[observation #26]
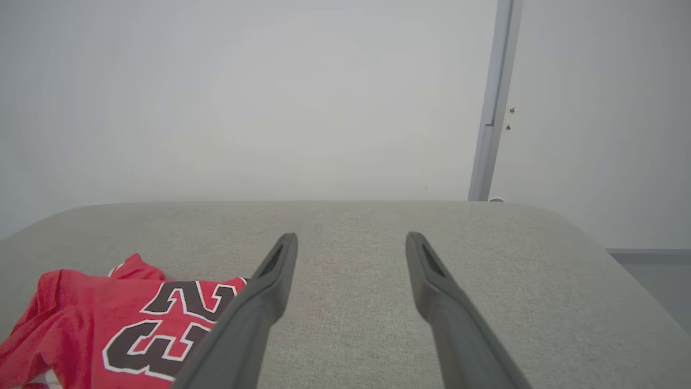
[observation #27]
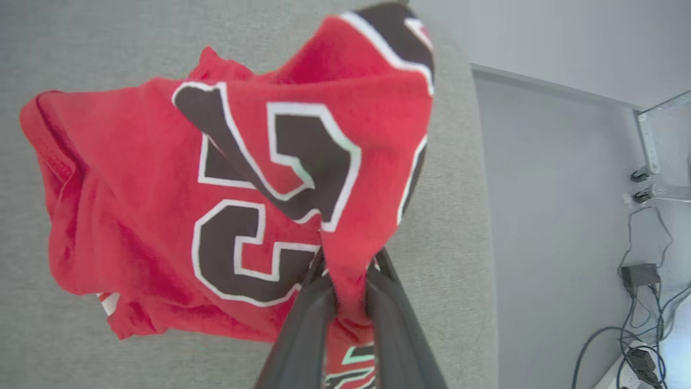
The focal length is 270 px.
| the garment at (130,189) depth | 12.2 cm |
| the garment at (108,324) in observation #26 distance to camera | 21.1 cm |
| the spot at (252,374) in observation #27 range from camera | 18.3 cm |
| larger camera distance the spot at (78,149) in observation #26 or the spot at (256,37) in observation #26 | The spot at (78,149) in observation #26 |
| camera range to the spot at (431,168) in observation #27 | 26.2 cm |
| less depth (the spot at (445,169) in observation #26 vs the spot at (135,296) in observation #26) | The spot at (135,296) in observation #26 |
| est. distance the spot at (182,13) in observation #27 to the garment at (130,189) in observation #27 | 21.3 cm |
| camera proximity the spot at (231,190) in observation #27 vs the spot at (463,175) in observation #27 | The spot at (231,190) in observation #27 |
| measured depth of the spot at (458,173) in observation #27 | 26.8 cm |
